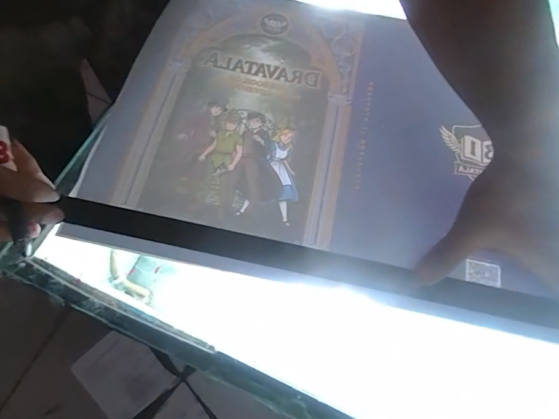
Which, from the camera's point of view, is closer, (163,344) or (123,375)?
(163,344)

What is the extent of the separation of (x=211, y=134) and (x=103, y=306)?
175mm

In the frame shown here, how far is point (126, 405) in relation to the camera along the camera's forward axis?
0.57m

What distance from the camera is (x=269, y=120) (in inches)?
13.43

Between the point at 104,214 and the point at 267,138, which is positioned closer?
the point at 104,214

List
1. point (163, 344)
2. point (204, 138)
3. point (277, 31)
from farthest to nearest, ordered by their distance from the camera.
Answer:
point (277, 31) → point (204, 138) → point (163, 344)

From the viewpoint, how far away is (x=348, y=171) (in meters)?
0.33

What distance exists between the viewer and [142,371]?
575 mm

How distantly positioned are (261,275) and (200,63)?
22.4 cm

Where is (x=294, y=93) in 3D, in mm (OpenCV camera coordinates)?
(15, -116, 354)

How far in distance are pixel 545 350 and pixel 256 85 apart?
82.1 centimetres

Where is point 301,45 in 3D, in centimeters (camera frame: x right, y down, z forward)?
(2.3, -17.6, 37.8)

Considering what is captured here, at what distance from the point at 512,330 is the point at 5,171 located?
15.72 inches

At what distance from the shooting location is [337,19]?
394 millimetres

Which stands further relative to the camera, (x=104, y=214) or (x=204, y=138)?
(x=204, y=138)

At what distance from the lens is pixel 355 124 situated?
13.64 inches

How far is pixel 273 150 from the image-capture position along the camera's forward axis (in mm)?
330

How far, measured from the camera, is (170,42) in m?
0.37

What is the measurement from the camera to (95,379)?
0.60 meters

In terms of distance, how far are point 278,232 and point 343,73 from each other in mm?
188

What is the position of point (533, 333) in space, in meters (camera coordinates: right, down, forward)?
(0.197, 0.096, 0.280)

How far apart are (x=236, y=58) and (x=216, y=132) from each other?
0.09 meters

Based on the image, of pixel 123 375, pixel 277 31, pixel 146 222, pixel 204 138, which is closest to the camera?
pixel 146 222
